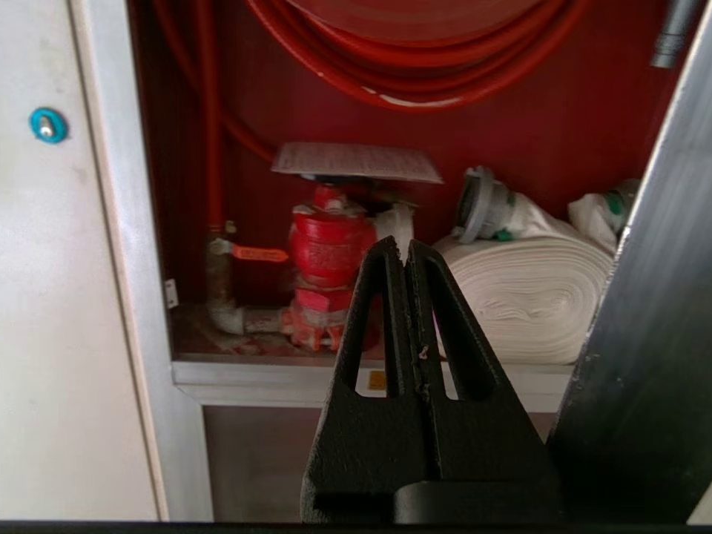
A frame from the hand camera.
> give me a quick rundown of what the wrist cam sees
The camera looks into an open fire hose cabinet with a red interior. There's a red hose looped at the top, a red hydrant valve with a sheet lying on it at the lower left, and a rolled white hose with a grey coupling on the right. Black gripper fingers stick up in the foreground.
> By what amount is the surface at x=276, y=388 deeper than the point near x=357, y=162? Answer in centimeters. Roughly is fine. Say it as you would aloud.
Nine centimetres.
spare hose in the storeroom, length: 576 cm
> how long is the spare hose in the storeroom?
576 cm
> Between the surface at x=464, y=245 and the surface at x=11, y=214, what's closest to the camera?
The surface at x=464, y=245.
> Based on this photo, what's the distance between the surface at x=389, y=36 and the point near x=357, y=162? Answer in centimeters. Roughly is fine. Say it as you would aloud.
Thirteen centimetres.
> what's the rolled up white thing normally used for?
It's a fire hose, used to carry water for putting out fires.
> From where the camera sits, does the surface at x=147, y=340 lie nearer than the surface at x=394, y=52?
No.
